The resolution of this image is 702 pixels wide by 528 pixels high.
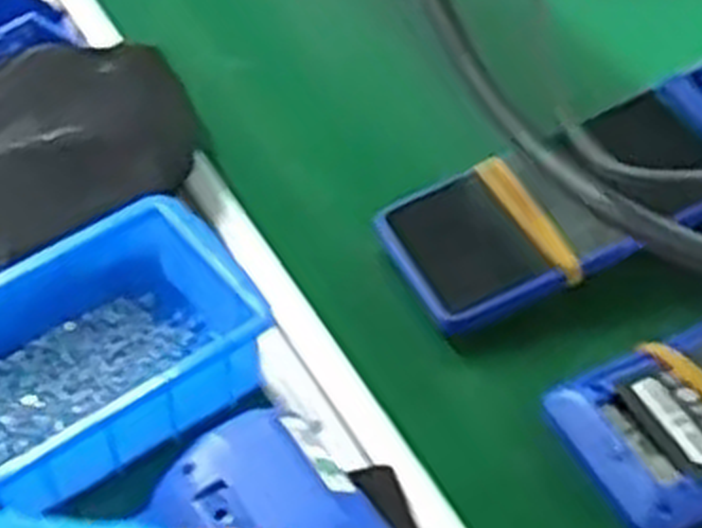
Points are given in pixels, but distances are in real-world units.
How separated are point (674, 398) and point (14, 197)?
1.027 feet

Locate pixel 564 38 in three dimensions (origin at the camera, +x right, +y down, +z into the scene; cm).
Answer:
(15.5, -16.5, 89.6)

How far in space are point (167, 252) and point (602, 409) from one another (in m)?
0.208

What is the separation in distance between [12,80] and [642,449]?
350mm

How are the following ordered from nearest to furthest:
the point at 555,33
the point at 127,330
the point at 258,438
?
the point at 258,438 → the point at 127,330 → the point at 555,33

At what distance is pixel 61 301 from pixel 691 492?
287 mm

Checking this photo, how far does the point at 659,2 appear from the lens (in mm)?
862

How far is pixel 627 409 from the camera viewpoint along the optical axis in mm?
532

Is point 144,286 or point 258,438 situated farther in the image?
point 144,286

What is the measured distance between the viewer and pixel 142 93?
61.4cm

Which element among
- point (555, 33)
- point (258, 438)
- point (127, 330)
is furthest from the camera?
point (555, 33)

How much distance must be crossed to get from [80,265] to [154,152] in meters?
0.078

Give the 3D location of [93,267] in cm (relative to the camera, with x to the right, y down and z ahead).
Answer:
(-12.1, 0.2, 54.9)

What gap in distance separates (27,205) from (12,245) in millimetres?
29

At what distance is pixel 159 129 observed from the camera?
60.5 cm

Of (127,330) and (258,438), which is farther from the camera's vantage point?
(127,330)

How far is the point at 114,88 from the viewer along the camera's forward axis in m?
0.606

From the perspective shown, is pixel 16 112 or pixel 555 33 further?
pixel 555 33

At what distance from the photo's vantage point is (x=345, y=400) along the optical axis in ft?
1.917

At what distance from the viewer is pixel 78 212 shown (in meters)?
0.552

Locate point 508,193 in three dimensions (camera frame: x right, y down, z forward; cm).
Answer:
(7.5, -3.4, 58.6)

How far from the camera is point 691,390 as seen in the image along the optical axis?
0.532 meters

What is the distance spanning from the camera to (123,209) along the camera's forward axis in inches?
21.42
